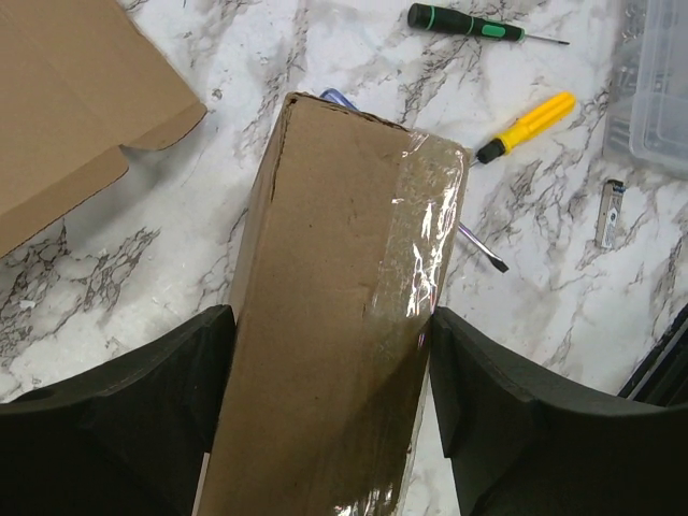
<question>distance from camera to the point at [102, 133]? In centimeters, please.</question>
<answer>25.6</answer>
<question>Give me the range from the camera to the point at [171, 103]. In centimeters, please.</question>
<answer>27.4</answer>
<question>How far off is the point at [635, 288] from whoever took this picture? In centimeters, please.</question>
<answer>38.5</answer>
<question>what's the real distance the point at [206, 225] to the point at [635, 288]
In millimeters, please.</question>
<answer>379</answer>
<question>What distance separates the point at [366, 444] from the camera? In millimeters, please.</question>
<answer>128</answer>
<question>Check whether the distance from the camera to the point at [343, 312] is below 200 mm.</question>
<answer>Yes</answer>
